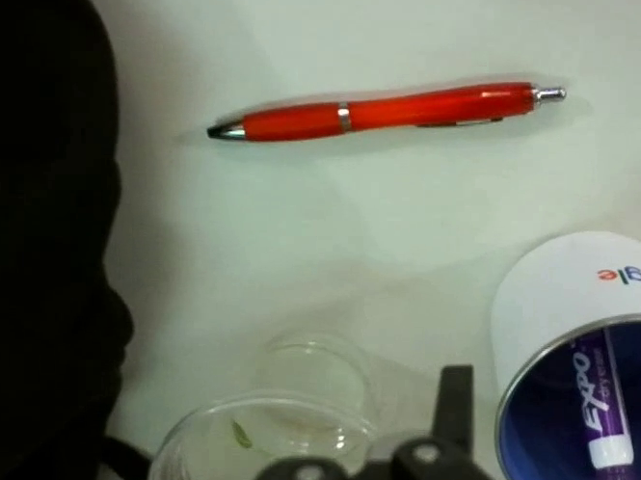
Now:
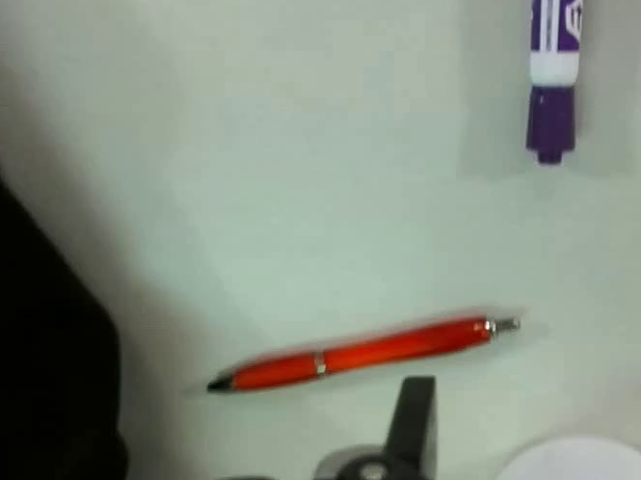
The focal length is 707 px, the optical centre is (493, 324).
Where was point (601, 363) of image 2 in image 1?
[637, 152]
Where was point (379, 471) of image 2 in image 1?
on the gripper
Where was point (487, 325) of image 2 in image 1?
[531, 92]
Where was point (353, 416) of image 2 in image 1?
[370, 191]
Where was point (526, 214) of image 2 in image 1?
out of view
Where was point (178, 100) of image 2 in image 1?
out of view
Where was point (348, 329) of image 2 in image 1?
[378, 82]
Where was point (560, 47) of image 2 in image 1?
out of view
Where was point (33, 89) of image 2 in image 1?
out of view
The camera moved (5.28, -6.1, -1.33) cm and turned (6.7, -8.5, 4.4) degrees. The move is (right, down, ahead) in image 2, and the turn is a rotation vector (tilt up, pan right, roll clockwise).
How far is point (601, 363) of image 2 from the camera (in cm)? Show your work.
Match in image 1: (637, 152)
Lens distortion: small
Corrected for the turn = (637, 152) rotated by (-6.7, 8.5, -4.4) degrees = (735, 218)
Disparity in y = 218 - 363 = -145 px
Pixels from centre = 218 - 324 = -106 px
Depth = (focal length · move down - pixels from centre · move ahead) / disparity = (707 · (-6.1) - (-106) · (-1.33)) / (-145) = (-4312.7 - 140.98) / (-145) = -4453.68 / (-145) = 30.7 cm
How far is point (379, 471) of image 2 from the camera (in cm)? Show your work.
Match in image 1: it moves with the camera, so can't triangulate
Estimated depth ≈ 11.5 cm
